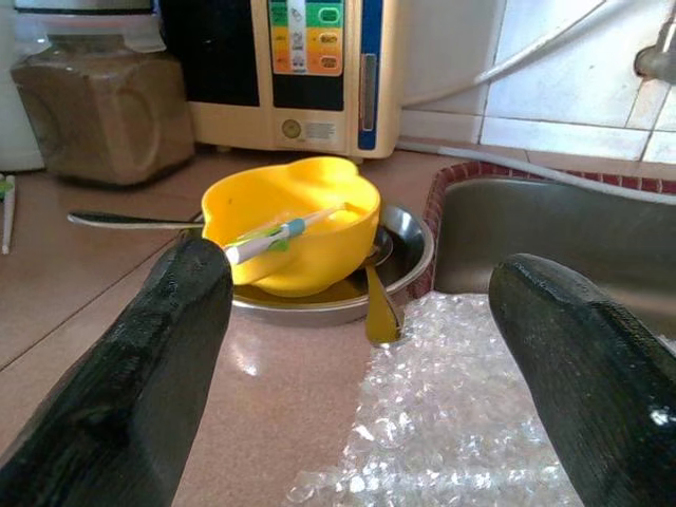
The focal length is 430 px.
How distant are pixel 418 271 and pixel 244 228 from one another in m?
0.12

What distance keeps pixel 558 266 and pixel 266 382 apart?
0.524ft

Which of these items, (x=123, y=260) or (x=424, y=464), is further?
(x=123, y=260)

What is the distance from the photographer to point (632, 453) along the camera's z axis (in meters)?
0.06

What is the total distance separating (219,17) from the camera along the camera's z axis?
39.3 centimetres

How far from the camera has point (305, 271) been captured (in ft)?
0.75

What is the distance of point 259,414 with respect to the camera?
197 mm

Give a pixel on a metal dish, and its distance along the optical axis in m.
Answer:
(407,250), 0.287 m

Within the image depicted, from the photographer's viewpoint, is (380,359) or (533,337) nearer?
(533,337)

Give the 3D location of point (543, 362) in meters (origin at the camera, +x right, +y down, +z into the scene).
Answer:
(0.039, 0.021, 0.081)

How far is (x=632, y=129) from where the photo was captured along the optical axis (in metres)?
0.50

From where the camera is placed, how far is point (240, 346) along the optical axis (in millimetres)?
230

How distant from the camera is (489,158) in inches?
19.04

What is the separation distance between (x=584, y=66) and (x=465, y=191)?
20.2cm

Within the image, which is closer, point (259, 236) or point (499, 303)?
point (499, 303)

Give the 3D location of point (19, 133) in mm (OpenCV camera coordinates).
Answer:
(-307, -114, 402)

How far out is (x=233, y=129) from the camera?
0.44 metres

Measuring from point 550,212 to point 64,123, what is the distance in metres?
0.49
